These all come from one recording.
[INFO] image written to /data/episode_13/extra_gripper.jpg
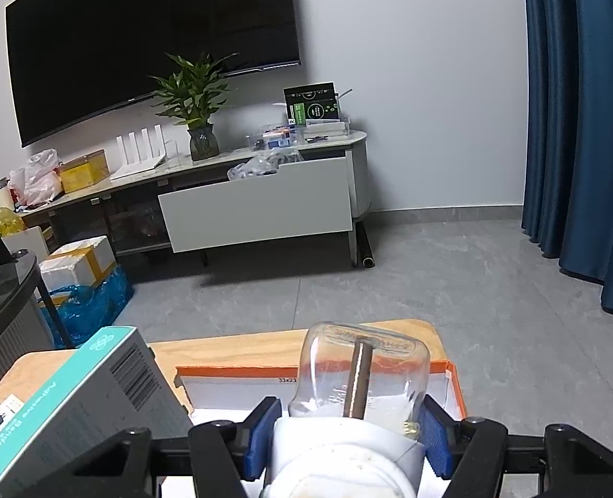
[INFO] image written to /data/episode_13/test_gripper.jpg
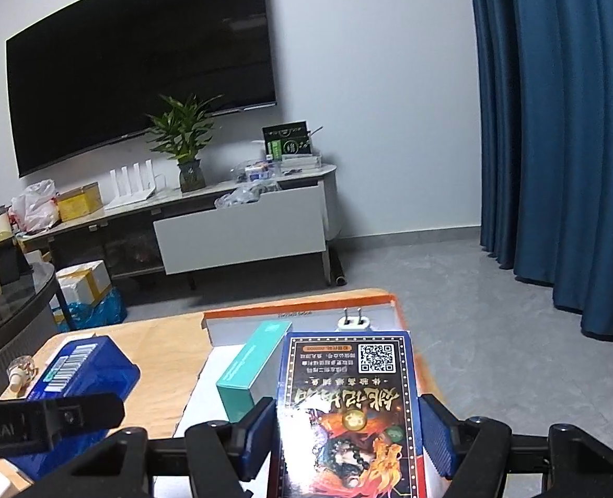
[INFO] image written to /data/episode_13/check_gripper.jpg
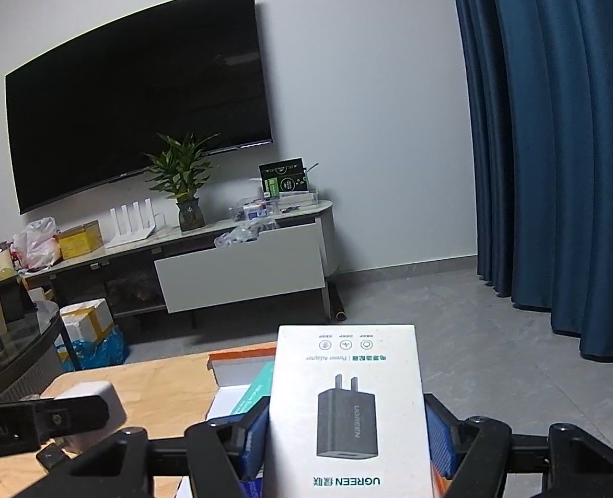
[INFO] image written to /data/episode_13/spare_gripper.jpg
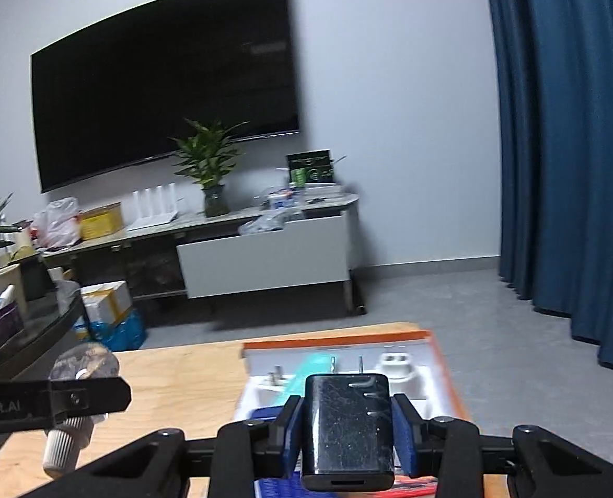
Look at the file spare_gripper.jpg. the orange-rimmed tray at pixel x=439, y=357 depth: 0.38 meters.
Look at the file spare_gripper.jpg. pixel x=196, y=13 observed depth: 1.50 meters.
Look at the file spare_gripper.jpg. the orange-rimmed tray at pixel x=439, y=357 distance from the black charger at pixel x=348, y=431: 0.30 meters.
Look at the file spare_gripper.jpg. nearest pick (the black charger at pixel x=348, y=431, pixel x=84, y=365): The black charger at pixel x=348, y=431.
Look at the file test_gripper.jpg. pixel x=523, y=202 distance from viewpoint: 1.23 meters.
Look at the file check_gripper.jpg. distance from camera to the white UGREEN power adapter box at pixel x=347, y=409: 0.12 meters.
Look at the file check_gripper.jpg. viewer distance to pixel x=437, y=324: 1.32 meters.
